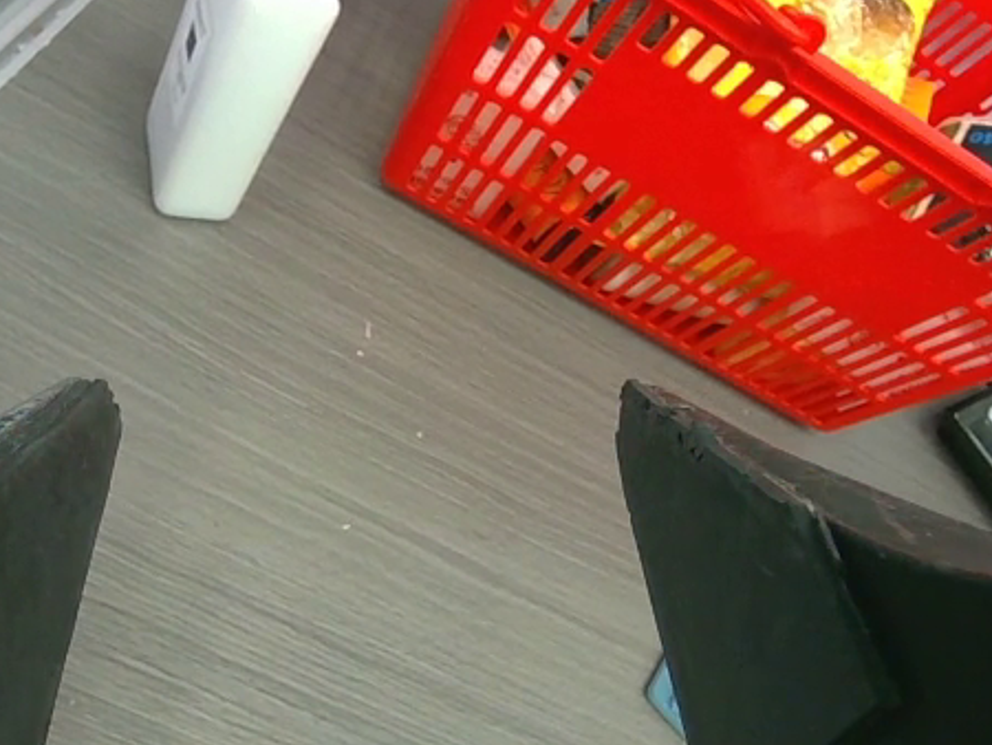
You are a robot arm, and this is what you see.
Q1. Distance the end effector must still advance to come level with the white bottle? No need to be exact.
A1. approx. 25 centimeters

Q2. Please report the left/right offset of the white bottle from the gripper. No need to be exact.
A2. left 5 centimeters

